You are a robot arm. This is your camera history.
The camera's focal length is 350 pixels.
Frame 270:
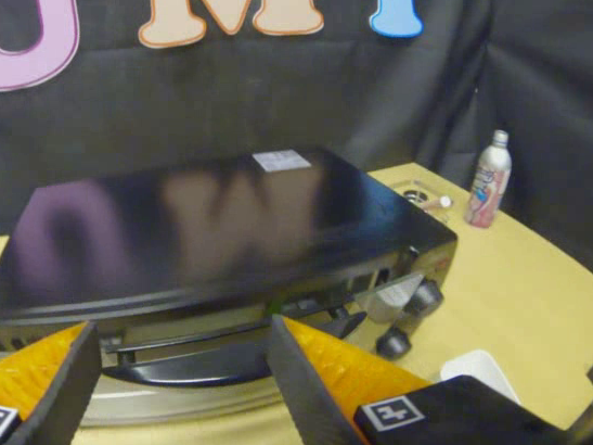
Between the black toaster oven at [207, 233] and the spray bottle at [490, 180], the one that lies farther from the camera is the spray bottle.
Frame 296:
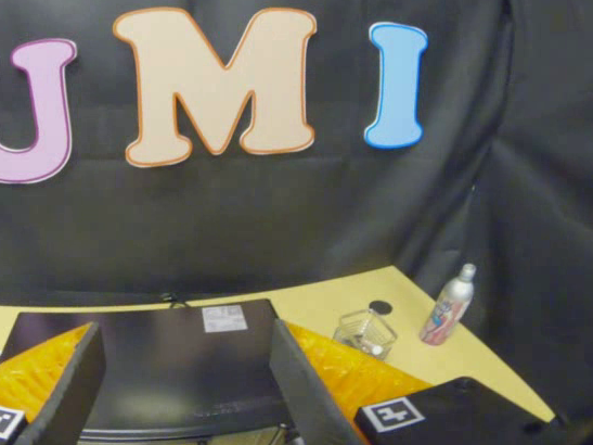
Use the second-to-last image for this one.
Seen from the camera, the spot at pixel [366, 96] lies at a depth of 72 cm.
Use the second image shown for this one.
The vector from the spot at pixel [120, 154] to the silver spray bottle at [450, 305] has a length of 66 cm.
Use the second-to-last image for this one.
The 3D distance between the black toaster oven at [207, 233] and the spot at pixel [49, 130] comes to 49 cm.
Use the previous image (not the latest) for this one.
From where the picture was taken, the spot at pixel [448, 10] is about 68 cm away.
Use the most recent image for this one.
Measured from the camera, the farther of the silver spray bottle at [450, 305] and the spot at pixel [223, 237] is the spot at pixel [223, 237].
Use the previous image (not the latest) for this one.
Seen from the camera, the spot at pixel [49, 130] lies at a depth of 49 cm.
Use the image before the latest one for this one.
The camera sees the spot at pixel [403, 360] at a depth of 35 cm.
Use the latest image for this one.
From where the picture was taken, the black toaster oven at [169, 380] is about 30 cm away.
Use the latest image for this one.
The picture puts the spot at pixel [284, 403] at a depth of 30 cm.
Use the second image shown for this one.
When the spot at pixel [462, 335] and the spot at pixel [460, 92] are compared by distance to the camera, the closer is the spot at pixel [462, 335].
